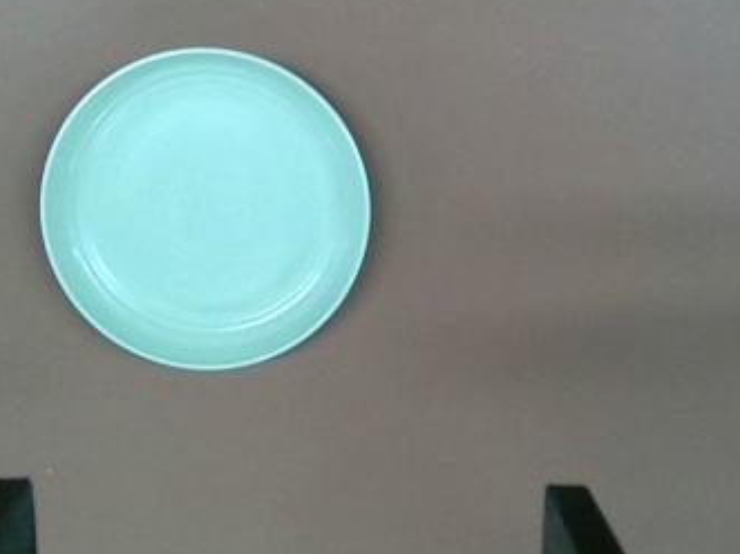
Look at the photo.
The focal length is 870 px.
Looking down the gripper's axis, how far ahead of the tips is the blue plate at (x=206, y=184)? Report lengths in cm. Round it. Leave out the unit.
38
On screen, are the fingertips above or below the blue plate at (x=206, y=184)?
below
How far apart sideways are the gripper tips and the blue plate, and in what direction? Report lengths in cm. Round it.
left 8
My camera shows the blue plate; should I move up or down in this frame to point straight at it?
up
